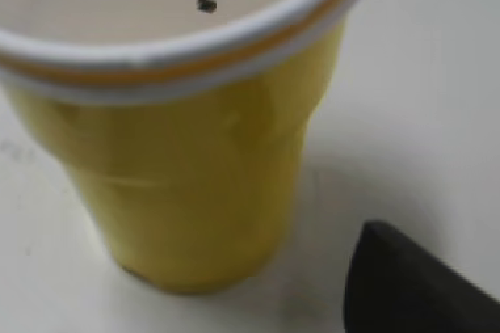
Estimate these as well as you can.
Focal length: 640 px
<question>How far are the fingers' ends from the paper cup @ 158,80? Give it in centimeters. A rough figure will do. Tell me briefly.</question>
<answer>The distance from the fingertips to the paper cup @ 158,80 is 5 centimeters.</answer>
